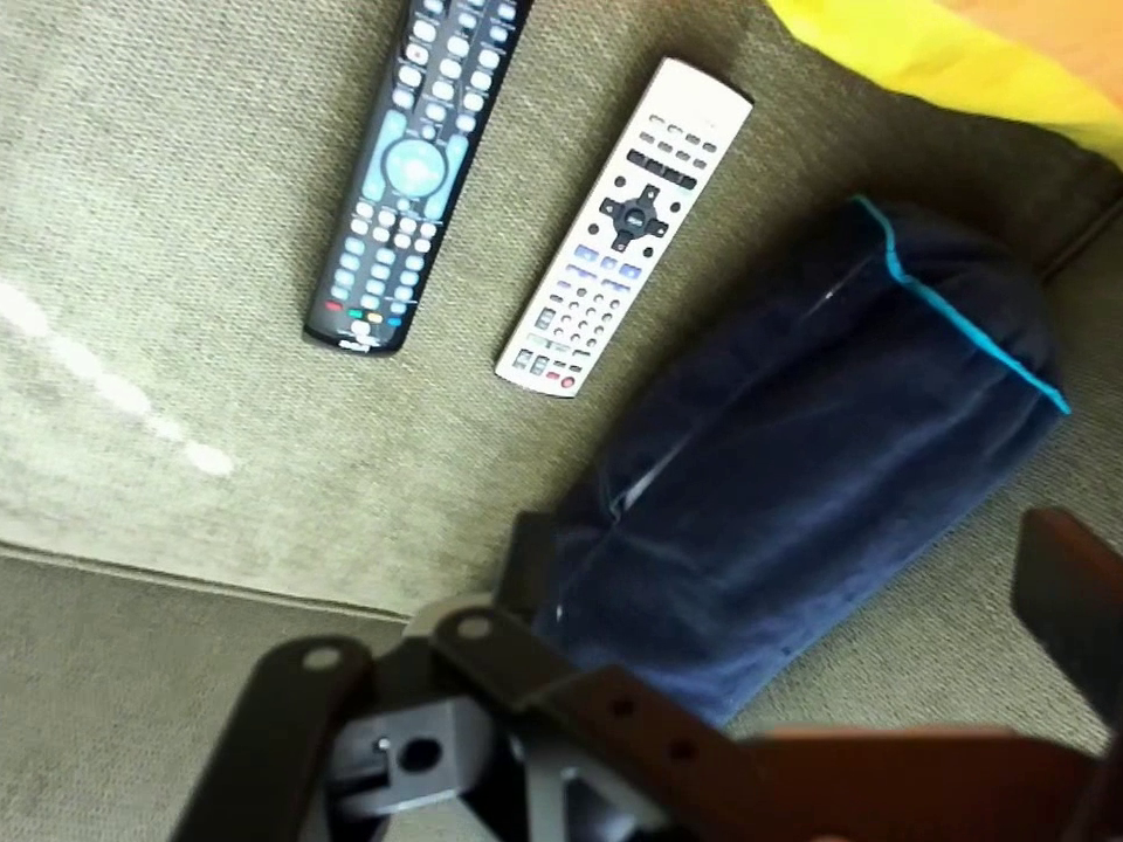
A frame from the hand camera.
- how long is the white remote at [689, 115] actually, not in the image
A. 190 mm B. 88 mm C. 59 mm D. 129 mm
- A
- How far are the couch at [185, 489] and the black remote at [450, 56] from each other?
A. 789 mm B. 174 mm C. 288 mm D. 477 mm
- C
- Jaw opening for the white remote at [689, 115]?
A. 49 mm B. 105 mm
- A
- Between the yellow pillow at [902, 42] and the white remote at [689, 115], what's the distance?
A. 185 mm B. 100 mm C. 345 mm
- B
